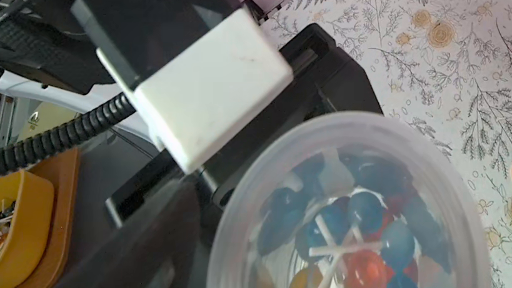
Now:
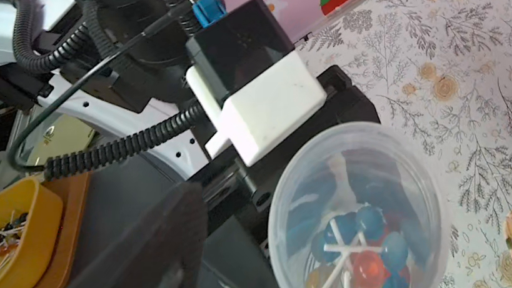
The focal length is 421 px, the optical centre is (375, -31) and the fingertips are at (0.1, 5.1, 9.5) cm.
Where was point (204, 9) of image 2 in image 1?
out of view
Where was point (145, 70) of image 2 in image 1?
[60, 44]
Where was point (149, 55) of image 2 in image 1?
[70, 25]
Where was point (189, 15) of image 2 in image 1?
out of view
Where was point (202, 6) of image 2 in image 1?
out of view
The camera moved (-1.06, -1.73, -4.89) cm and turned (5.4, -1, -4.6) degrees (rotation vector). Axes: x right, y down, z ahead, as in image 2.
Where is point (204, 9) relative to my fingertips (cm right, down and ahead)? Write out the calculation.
Match in image 1: out of view, so can't triangulate
Depth ~ 18.0 cm
Right of the camera = (x - centre x) * depth / focal length = (204 - 375) * 18.0 / 421 = -7.3 cm
Down from the camera = (y - centre y) * depth / focal length = (9 - (-31)) * 18.0 / 421 = 1.7 cm
From the fingertips = (right, down, depth) - fingertips = (-7.3, 1.7, 18.0) - (0.1, 5.1, 9.5) = (-7.4, -3.4, 8.5) cm
If I closed now, would that point be between the fingertips? no
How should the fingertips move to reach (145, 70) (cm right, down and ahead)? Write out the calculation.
Match in image 1: (60, 44)
Lens distortion: small
Corrected for the turn = (60, 44) rotated by (-5.4, 1, 4.6) degrees = (59, 59)
Shift in x = 59 - 145 = -86 px
Pixels from centre = 59 - 375 = -316 px
Depth = (focal length * move right - pixels from centre * move ahead) / shift = (421 * (-1.06) - (-316) * (-4.89)) / (-86) = (-446.26 - 1545.24) / (-86) = -1991.5 / (-86) = 23.2 cm
Right of the camera ~ -12.7 cm
Down from the camera ~ 5.2 cm
From the fingertips = (right, down, depth) - fingertips = (-12.7, 5.2, 23.2) - (0.1, 5.1, 9.5) = (-12.8, 0.1, 13.7) cm
If I closed now, would that point be between the fingertips? no
